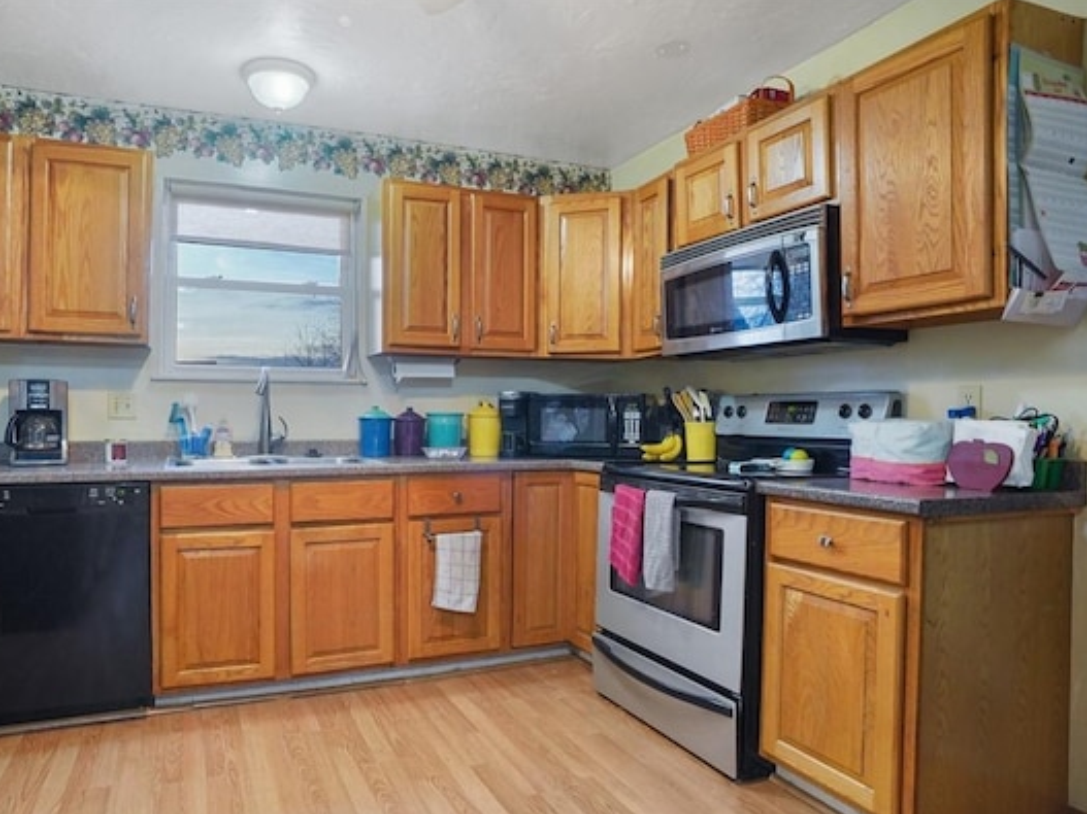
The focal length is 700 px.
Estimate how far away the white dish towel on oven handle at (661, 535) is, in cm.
232.2
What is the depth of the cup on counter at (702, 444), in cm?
288.9
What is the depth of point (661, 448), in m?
2.961
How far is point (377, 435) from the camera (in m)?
3.266
